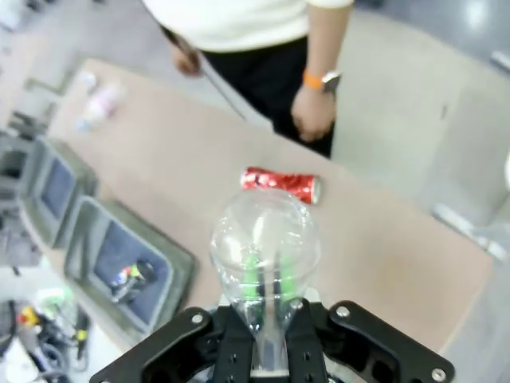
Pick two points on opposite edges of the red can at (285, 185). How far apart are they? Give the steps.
Real size ≈ 12.9 cm
Endpoints: (240, 179), (319, 190)
Size in pixels = √((319 - 240)² + (190 - 179)²) = 80 px
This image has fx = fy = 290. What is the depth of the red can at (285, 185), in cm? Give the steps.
Depth = focal length × real size / size in pixels = 290 × 12.9 / 80 = 46.8 cm
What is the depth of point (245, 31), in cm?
43.1
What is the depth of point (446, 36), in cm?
119.8
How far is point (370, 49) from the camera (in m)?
1.343
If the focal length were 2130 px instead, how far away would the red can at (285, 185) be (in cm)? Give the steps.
Depth = focal length × real size / size in pixels = 2130 × 12.9 / 80 = 343.5 cm
